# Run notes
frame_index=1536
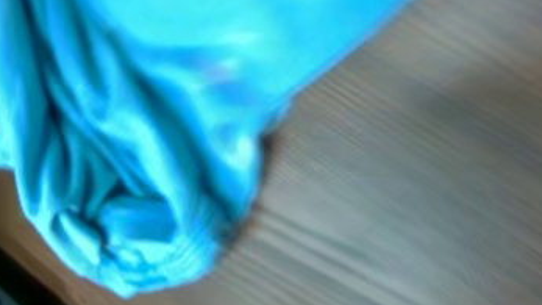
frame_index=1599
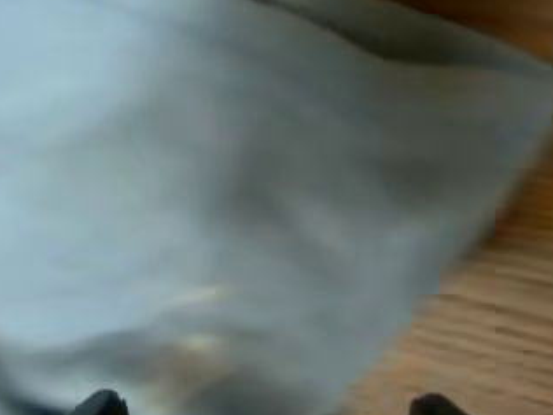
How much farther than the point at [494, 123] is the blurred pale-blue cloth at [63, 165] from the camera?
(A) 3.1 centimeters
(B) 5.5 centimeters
(A) 3.1 centimeters
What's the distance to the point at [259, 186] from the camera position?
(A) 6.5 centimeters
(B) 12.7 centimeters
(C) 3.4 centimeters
(B) 12.7 centimeters
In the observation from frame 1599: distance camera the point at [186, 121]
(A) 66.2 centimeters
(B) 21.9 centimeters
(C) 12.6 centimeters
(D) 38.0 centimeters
(C) 12.6 centimeters
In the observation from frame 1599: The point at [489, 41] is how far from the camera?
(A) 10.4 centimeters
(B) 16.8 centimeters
(A) 10.4 centimeters
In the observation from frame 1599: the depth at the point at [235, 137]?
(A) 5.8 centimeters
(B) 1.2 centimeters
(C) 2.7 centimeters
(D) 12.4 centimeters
(D) 12.4 centimeters
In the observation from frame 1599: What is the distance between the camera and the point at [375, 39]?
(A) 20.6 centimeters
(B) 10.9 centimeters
(B) 10.9 centimeters
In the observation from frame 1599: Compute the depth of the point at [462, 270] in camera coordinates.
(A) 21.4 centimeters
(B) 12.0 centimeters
(B) 12.0 centimeters
